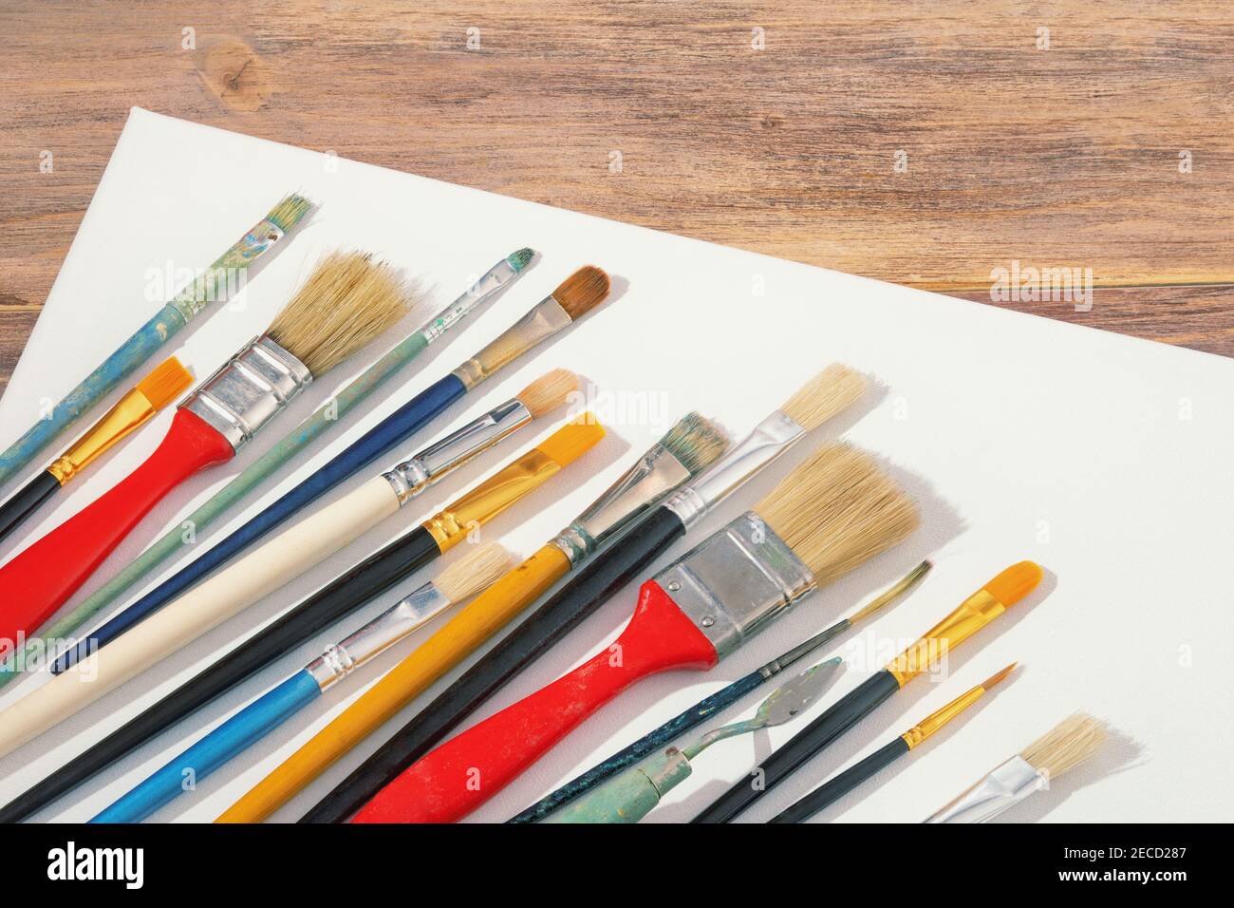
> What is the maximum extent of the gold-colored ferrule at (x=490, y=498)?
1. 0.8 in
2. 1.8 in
2
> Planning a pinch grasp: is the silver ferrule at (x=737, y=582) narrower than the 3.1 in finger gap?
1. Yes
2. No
1
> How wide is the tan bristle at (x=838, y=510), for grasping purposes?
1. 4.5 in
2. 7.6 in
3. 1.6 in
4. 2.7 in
3
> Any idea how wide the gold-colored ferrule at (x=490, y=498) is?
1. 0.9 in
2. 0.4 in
2
